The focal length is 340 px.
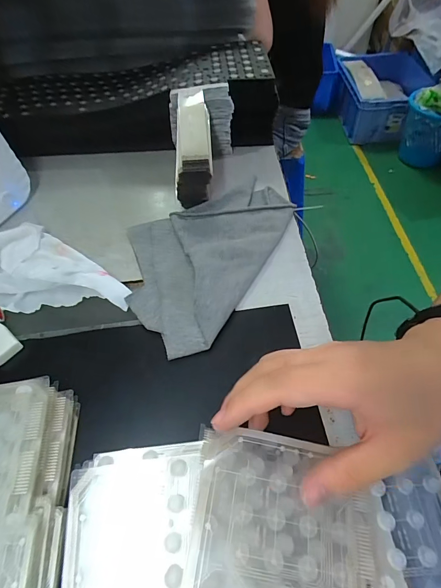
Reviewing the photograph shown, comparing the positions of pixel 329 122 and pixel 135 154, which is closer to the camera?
pixel 135 154

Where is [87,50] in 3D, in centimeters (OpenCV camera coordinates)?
(-20.7, -37.9, 53.4)

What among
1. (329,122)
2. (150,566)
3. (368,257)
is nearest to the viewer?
(150,566)

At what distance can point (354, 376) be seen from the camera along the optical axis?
0.18 m

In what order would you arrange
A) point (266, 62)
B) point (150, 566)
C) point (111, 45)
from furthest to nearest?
1. point (111, 45)
2. point (266, 62)
3. point (150, 566)

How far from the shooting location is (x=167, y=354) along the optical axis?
0.29 m

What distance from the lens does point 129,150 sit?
0.48m

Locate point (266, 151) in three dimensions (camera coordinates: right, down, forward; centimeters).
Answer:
(6.2, -19.5, 46.9)

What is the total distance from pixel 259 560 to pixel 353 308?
4.759 ft

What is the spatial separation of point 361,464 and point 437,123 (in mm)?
2252

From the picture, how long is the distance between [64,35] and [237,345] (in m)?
0.55

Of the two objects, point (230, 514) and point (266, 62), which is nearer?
point (230, 514)

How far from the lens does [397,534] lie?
0.705ft

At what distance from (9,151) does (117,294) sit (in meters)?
0.22

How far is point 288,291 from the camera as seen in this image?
32.9 centimetres

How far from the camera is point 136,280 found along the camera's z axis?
1.138 ft

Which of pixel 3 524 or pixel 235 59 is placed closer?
pixel 3 524

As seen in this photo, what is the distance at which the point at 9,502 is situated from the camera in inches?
8.15

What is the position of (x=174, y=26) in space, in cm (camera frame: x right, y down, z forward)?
(-7.0, -40.9, 52.4)

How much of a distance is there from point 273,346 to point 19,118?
427 mm

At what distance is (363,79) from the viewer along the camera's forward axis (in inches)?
91.07

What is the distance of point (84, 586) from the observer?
18.9cm

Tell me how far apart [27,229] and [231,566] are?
343 mm
